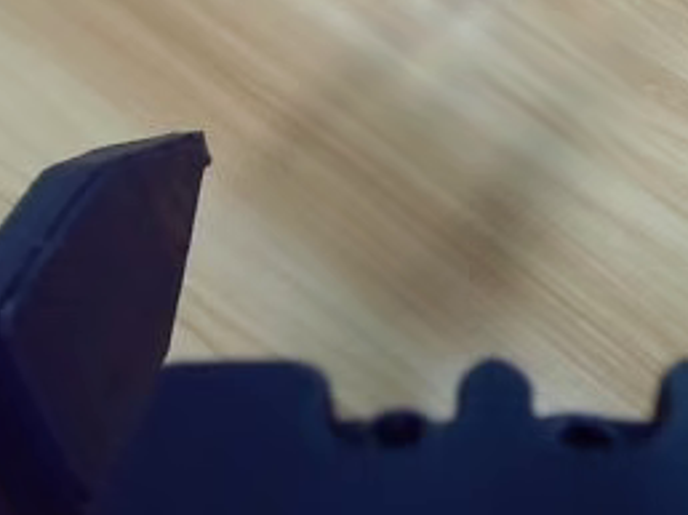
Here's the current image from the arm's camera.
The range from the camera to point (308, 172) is 32.5 centimetres.
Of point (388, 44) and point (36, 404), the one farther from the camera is point (388, 44).
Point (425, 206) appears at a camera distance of 31.9 centimetres.
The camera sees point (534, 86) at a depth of 32.1 centimetres.
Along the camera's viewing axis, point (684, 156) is 31.3 centimetres out.
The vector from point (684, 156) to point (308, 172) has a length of 15.7 centimetres.
